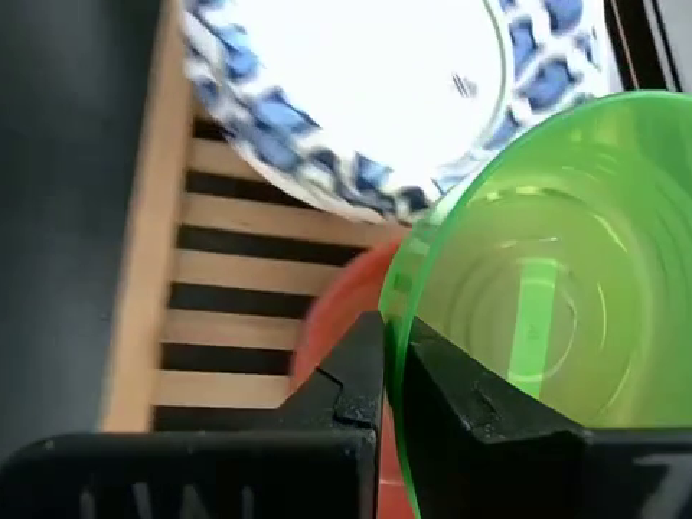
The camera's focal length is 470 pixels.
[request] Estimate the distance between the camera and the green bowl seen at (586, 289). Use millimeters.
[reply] 142mm.
